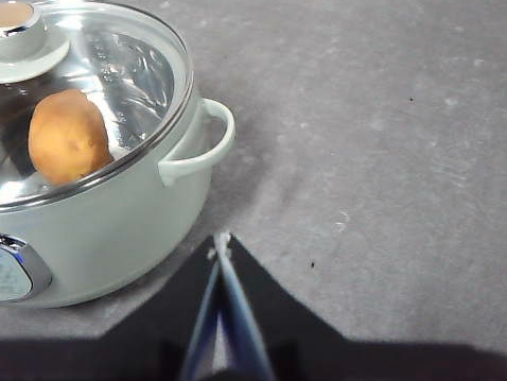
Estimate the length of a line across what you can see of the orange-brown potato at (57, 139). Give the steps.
True size ≈ 6.1 cm
Opposite edges: (28, 149), (104, 124)
Size in pixels = √((104 - 28)² + (149 - 124)²) = 80 px
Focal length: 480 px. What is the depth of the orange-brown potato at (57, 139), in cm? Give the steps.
Depth = focal length × true size / size in pixels = 480 × 6.1 / 80 = 36.6 cm
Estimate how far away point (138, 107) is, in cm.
44.7
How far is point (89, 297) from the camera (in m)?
0.354
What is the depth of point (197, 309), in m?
0.088
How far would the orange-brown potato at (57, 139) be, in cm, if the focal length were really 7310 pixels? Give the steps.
Depth = focal length × true size / size in pixels = 7310 × 6.1 / 80 = 557.4 cm
